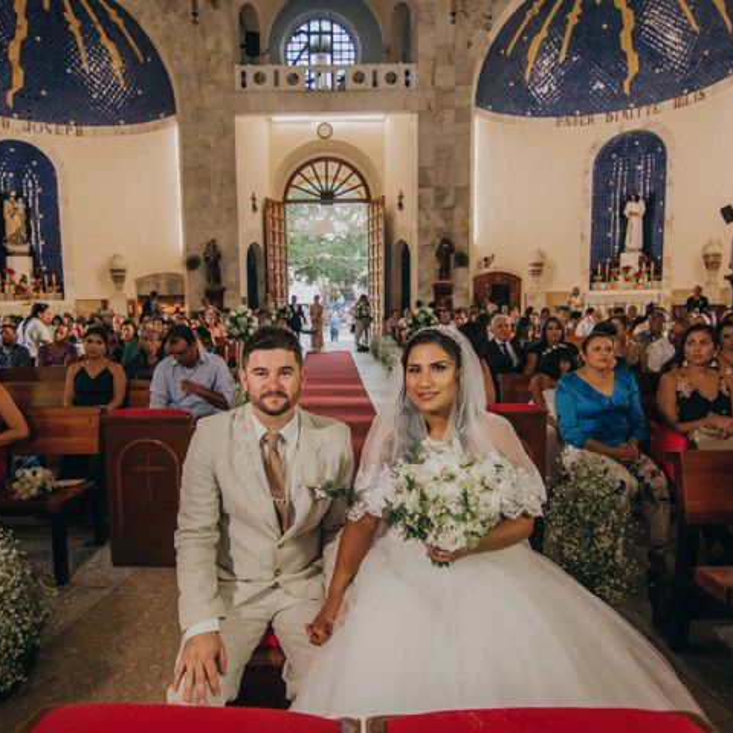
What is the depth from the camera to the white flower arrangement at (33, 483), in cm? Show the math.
Edges: (10, 483), (57, 483)
True size parallel to the image plane ≈ 29.7 cm
Apparent size = 57 - 10 = 47 px
Focal length ≈ 620 px
Distance from the camera = focal length × true size / apparent size = 620 × 29.7 / 47 = 391.8 cm
